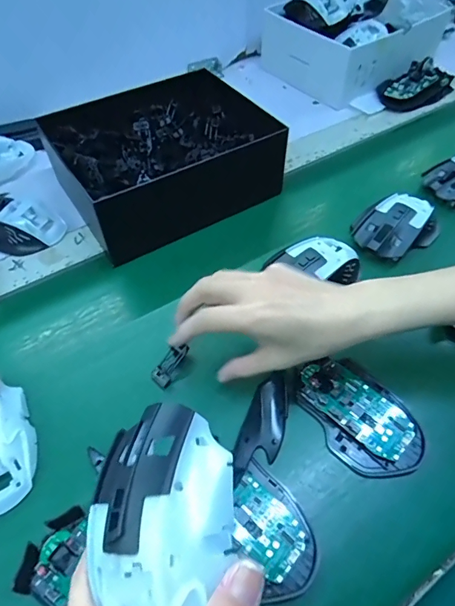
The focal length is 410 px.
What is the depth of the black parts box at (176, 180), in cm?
48.9
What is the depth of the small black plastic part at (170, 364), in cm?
36.3
